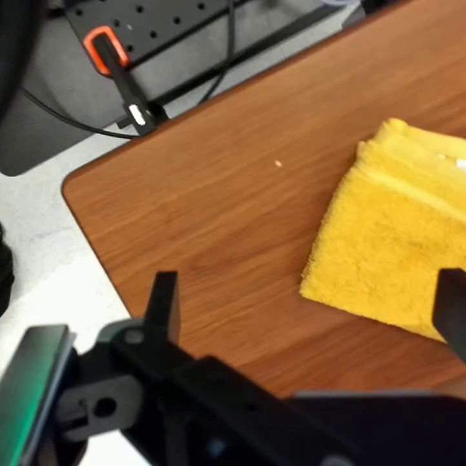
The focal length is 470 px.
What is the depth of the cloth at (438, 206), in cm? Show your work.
Physical size ≈ 17.5 cm
Opposite edges: (401, 327), (460, 139)
Apparent size = √((460 − 401)² + (327 − 139)²) = 197 px
Distance from the camera = focal length × physical size / apparent size = 470 × 17.5 / 197 = 41.8 cm
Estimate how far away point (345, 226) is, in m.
0.421
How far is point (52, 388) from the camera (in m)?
0.095
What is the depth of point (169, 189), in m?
0.447
